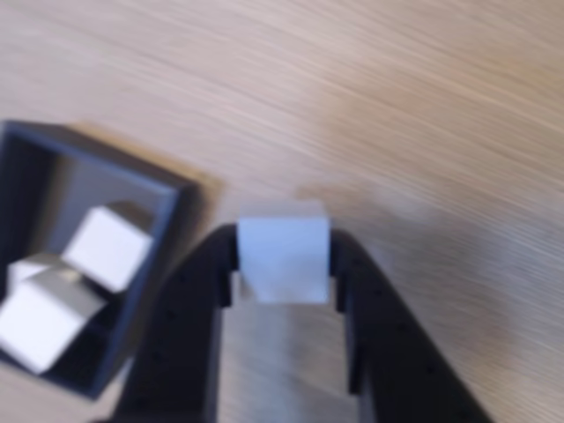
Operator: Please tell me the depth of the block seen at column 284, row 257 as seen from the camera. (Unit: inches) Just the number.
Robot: 4.7
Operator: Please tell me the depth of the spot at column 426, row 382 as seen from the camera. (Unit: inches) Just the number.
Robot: 2.7
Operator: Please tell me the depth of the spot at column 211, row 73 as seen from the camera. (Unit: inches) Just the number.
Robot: 6.1
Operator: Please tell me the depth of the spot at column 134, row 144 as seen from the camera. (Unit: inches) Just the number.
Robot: 6.4
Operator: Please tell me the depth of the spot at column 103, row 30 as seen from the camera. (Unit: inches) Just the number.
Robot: 6.2
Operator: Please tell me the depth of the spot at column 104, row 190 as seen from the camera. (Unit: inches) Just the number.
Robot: 6.6
